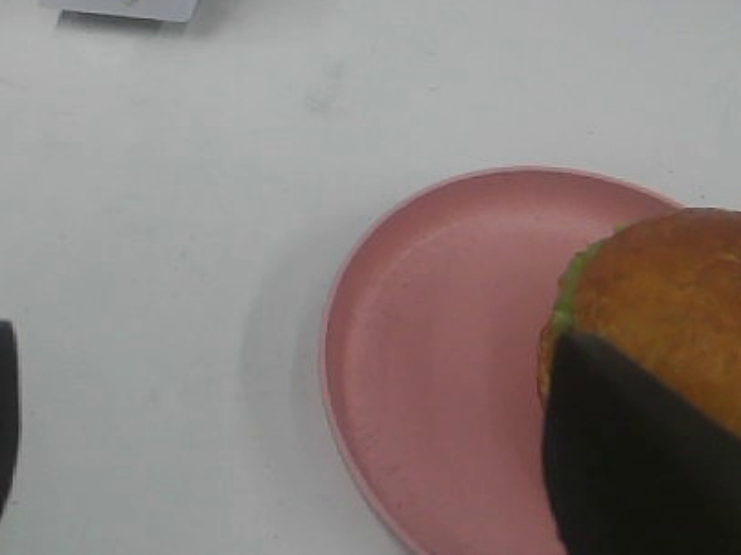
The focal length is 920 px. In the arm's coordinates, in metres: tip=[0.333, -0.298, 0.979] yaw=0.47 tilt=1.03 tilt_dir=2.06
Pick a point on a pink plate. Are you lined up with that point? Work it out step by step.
Pink plate: pixel (440, 353)
Where the gripper would land if lowered vertically: below the image
Error right in the image ≈ 0.062 m
Error up in the image ≈ 0.123 m
Image right, in the arm's axes = (cos(yaw), sin(yaw)) = (cos(0.47), sin(0.47)) = (0.892, 0.453)
Image up, in the arm's axes = (-sin(yaw), cos(yaw)) = (-0.453, 0.892)
Move = error right × image right + error up × image up = 0.062 × (0.892, 0.453) + 0.123 × (-0.453, 0.892) = (0.000, 0.138) m
Goal = tip + move = (0.333, -0.298) + (0.000, 0.138) = (0.333, -0.160) m
Distance to move = √(0.000² + 0.138²) = 0.138 m
Lined up (within 0.02 m)? 0.138 ≥ 0.02, so no
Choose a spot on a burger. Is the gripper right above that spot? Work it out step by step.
Burger: pixel (714, 322)
Where the gripper would land if lowered vertically: below the image
Error right in the image ≈ 0.136 m
Error up in the image ≈ 0.091 m
Image right, in the arm's axes = (cos(yaw), sin(yaw)) = (cos(0.47), sin(0.47)) = (0.892, 0.453)
Image up, in the arm's axes = (-sin(yaw), cos(yaw)) = (-0.453, 0.892)
Move = error right × image right + error up × image up = 0.136 × (0.892, 0.453) + 0.091 × (-0.453, 0.892) = (0.080, 0.143) m
Goal = tip + move = (0.333, -0.298) + (0.080, 0.143) = (0.413, -0.155) m
Distance to move = √(0.080² + 0.143²) = 0.164 m
Lined up (within 0.02 m)? 0.164 ≥ 0.02, so no
